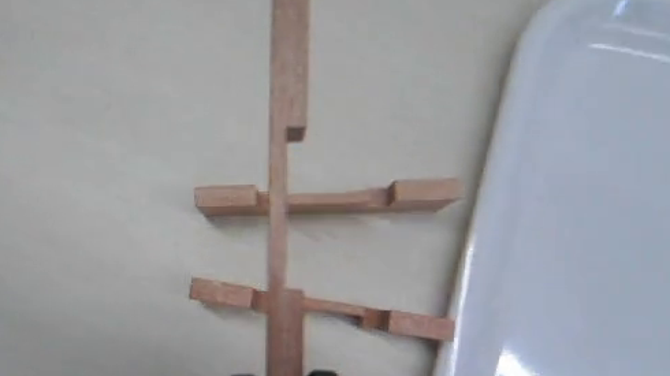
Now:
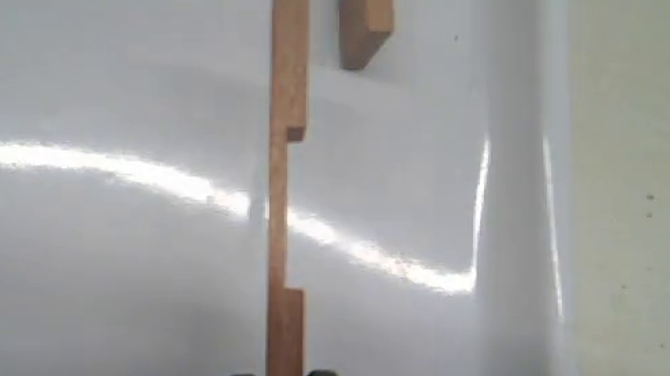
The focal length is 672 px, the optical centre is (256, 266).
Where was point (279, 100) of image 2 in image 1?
moved
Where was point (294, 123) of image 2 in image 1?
moved
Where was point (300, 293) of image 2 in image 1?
moved
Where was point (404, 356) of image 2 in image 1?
out of view
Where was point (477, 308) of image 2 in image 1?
out of view
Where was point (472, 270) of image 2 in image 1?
out of view
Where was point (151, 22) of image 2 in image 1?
out of view
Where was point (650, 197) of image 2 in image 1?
out of view
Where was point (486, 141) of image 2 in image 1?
out of view
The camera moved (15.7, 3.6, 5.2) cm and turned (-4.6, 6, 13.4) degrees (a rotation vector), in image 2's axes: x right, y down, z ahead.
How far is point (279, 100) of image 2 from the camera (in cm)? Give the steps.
Same point in image 1: it moved, so can't triangulate
Depth by eye ≈ 11.6 cm
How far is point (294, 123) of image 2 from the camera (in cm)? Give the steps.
Same point in image 1: it moved, so can't triangulate
Depth by eye ≈ 11.5 cm
